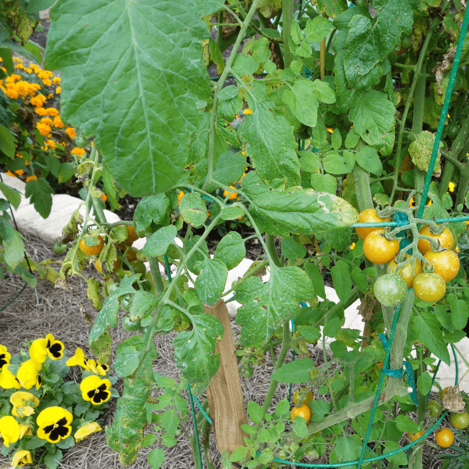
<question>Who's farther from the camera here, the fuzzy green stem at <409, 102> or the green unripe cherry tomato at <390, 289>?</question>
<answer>fuzzy green stem</answer>
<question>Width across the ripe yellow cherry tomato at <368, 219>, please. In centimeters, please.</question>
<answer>2.7</answer>
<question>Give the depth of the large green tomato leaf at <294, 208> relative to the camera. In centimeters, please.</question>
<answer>45.9</answer>
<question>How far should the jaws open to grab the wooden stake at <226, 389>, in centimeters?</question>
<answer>3.5</answer>
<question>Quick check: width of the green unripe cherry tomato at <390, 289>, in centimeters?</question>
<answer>2.5</answer>
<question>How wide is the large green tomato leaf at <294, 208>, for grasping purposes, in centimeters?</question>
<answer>3.9</answer>
